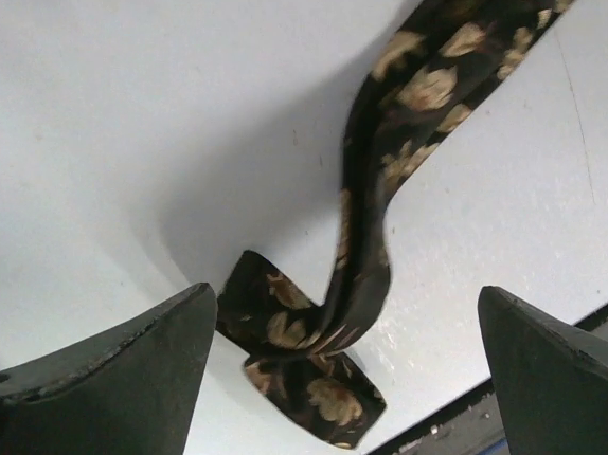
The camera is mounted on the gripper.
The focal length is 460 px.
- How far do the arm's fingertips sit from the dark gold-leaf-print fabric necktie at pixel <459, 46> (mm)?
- 146mm
